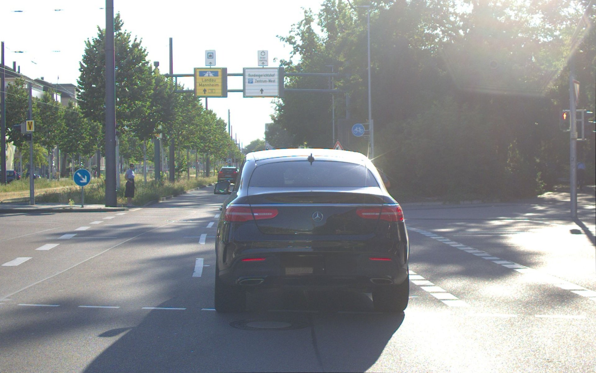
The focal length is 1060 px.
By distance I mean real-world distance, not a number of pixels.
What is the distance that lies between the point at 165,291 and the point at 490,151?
33.2m

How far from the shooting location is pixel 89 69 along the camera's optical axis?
45.4 metres

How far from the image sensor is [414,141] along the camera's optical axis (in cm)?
4473

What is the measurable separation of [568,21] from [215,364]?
55.7m

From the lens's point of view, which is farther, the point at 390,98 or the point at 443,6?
the point at 443,6

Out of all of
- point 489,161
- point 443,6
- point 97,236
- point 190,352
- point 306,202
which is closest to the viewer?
point 190,352

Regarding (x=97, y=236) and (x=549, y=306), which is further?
(x=97, y=236)

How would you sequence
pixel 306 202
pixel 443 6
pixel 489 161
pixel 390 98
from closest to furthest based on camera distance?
pixel 306 202, pixel 489 161, pixel 390 98, pixel 443 6

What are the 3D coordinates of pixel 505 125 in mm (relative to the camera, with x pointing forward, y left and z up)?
(54748, -10784, 2943)

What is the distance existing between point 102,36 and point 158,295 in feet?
114

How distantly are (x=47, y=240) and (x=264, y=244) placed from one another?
12342 millimetres

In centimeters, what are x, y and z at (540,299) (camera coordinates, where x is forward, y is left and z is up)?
(1256, -288, -137)

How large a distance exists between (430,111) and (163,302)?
39.2m

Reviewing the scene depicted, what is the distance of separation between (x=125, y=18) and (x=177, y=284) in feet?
110

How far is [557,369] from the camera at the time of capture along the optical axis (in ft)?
27.8

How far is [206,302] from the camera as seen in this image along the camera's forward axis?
12121mm

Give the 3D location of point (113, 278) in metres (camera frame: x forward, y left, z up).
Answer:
(14.67, 2.52, -1.31)

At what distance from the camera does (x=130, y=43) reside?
1788 inches

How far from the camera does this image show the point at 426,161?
146 ft

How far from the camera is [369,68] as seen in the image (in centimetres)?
5355

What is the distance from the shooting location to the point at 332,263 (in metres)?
9.91

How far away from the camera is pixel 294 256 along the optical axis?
984cm

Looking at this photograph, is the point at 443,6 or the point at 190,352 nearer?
the point at 190,352
